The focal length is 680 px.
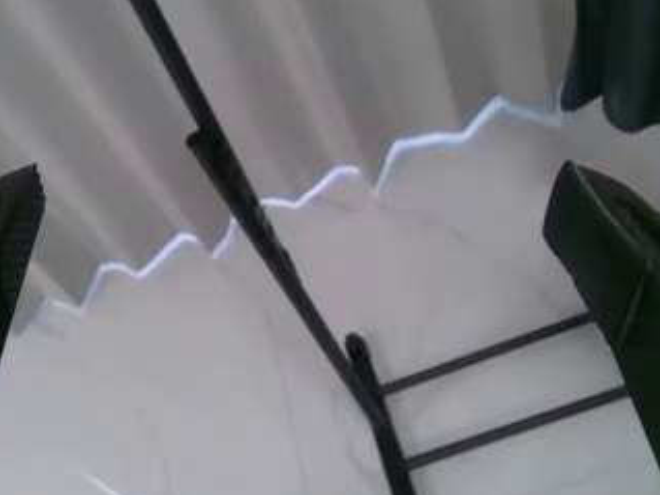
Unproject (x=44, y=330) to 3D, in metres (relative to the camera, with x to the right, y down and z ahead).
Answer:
(-0.713, 0.209, 1.620)

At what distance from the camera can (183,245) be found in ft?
5.396

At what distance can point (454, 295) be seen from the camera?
53.91 inches

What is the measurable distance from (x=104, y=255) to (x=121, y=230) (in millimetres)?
97

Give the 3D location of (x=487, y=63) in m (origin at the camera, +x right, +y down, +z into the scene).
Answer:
(0.342, -0.407, 1.514)

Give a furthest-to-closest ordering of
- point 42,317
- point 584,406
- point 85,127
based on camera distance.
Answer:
point 42,317 → point 85,127 → point 584,406

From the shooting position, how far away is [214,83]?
1.357 metres

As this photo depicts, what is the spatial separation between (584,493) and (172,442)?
0.736m

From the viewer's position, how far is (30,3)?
1137 millimetres

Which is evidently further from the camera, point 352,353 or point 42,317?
point 42,317

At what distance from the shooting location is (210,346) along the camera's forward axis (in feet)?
4.769

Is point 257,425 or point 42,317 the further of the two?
point 42,317

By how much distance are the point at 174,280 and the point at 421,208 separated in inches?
23.64

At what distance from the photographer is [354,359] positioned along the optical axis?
1309 mm

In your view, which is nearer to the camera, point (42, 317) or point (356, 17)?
point (356, 17)

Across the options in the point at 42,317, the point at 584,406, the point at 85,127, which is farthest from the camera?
the point at 42,317

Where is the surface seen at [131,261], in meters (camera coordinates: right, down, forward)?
(-0.496, 0.037, 1.637)

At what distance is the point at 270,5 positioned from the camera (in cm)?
127.8

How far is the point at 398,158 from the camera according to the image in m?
1.634

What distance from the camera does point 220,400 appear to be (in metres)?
1.369

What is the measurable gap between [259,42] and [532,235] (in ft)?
2.184

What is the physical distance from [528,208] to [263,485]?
0.760 m

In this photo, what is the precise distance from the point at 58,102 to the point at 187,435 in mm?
722
